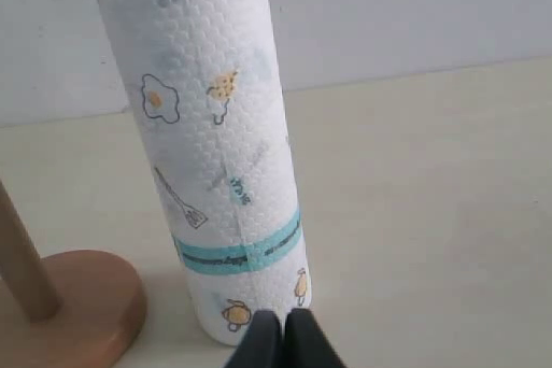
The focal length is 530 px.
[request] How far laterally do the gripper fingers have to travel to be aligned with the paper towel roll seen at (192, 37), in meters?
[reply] left by 0.040 meters
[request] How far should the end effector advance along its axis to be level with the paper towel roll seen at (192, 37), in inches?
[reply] roughly 5.8 inches
